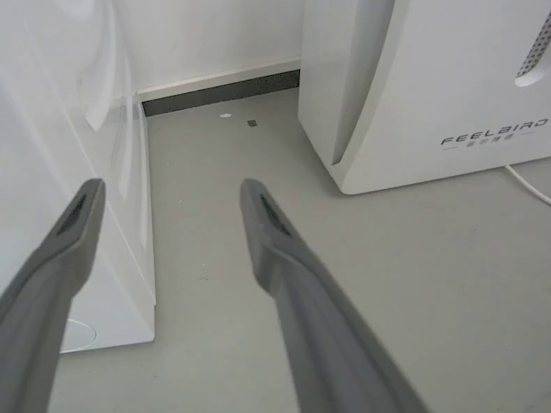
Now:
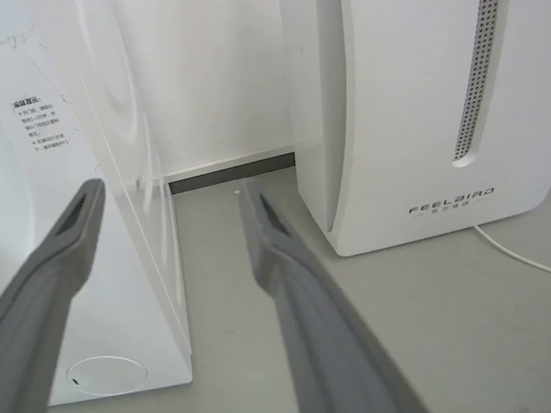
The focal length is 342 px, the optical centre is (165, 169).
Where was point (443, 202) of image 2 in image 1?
[484, 133]
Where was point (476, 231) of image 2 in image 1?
[507, 172]
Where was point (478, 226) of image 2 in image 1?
[510, 166]
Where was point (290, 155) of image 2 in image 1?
[293, 73]
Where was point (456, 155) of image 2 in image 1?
[519, 70]
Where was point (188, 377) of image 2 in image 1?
[150, 336]
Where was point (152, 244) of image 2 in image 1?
[101, 169]
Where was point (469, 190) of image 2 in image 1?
[519, 119]
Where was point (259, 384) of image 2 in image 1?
[237, 345]
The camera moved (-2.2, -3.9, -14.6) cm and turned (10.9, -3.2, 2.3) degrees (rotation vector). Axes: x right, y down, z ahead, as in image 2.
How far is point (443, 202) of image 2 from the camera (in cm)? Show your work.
Same point in image 1: (484, 133)
Lens distortion: too large to triangulate
Depth: about 56.0 cm
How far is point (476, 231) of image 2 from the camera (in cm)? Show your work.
Same point in image 1: (507, 172)
Lens distortion: too large to triangulate
Depth: about 60.6 cm
